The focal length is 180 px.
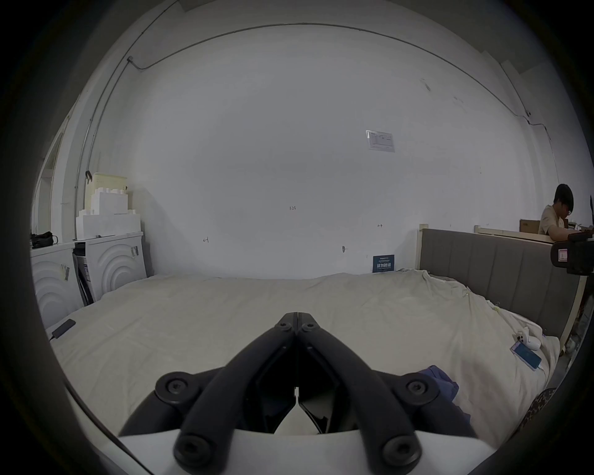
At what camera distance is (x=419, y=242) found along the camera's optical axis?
1.093m

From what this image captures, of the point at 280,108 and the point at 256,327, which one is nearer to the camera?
the point at 256,327

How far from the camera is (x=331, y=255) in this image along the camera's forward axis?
116.7 centimetres

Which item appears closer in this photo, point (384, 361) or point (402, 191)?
point (384, 361)

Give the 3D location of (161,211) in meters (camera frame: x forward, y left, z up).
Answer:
(1.152, 1.124, 0.220)

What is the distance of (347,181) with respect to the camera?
1.120m

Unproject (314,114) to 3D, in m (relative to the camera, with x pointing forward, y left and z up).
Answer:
(1.069, -0.126, 0.900)

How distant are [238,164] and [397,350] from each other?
1.317 meters

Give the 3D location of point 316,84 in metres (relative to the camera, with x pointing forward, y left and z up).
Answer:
(1.035, -0.154, 1.220)

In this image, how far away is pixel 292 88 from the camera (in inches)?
41.03

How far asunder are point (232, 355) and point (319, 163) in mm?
1144

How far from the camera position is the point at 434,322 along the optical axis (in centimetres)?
45.6

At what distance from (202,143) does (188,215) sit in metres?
0.571

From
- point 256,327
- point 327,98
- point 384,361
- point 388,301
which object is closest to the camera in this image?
point 384,361

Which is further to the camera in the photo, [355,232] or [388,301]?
[355,232]

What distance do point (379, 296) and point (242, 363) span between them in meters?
0.833

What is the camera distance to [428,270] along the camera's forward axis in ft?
3.109

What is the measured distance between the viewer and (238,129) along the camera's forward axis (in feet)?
3.561

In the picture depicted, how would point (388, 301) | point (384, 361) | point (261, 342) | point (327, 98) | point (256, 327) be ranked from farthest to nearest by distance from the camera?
point (327, 98)
point (388, 301)
point (256, 327)
point (384, 361)
point (261, 342)

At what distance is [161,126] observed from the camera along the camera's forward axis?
3.512 feet

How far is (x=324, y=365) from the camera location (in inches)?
2.45

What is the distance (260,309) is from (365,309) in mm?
439

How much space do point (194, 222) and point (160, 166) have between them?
2.101ft
